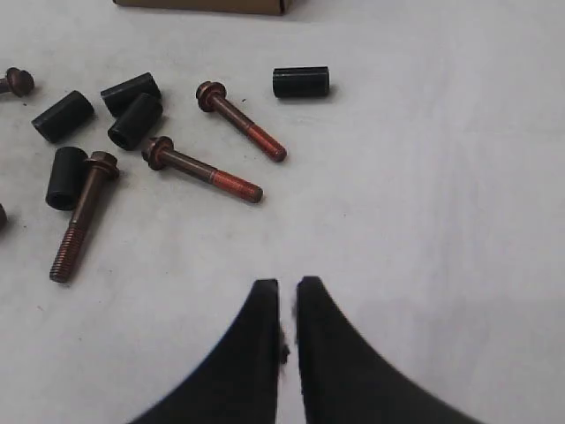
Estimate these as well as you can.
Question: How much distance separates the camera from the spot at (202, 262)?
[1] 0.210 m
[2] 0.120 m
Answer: 1

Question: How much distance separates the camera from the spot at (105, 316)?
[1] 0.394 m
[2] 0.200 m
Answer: 2

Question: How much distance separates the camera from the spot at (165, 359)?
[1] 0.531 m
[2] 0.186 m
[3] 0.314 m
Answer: 2

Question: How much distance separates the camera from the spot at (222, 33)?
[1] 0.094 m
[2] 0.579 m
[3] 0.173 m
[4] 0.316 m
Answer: 4

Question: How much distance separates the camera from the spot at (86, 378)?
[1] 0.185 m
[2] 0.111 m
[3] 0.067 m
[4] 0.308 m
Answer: 1

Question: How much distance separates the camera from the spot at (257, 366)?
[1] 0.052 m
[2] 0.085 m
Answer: 2

